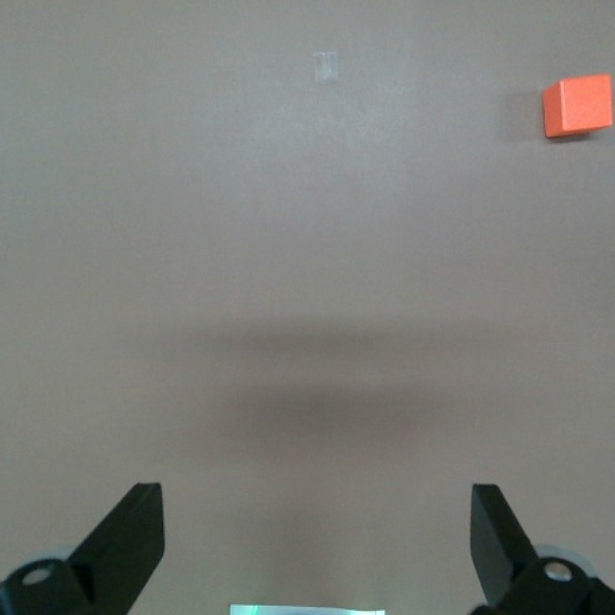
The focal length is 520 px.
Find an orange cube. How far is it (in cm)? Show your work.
Location: (577, 103)
Edges: (574, 77), (581, 133)
Size in pixels = sqrt((581 - 574)**2 + (133 - 77)**2) = 56 px
Actual size ~ 5.4 cm
Depth = focal length * actual size / size in pixels = 520 * 5.4 / 56 = 50.1 cm
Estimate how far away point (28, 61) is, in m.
0.540
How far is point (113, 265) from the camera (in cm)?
57.8
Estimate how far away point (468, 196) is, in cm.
56.8
